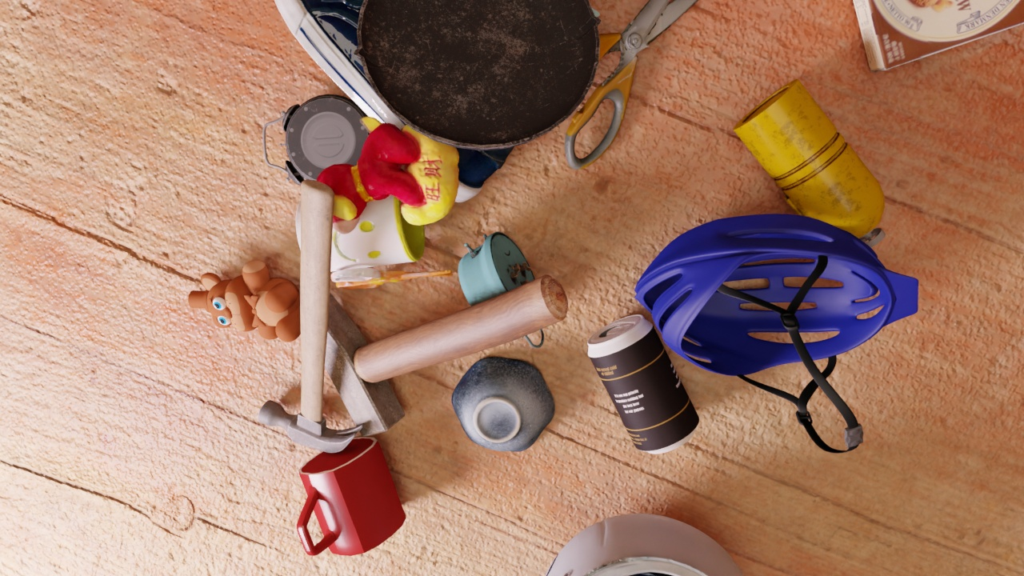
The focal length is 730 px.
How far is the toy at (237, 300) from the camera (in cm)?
77.6
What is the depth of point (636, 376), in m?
0.705
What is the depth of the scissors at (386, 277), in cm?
74.5
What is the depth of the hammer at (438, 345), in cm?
71.1
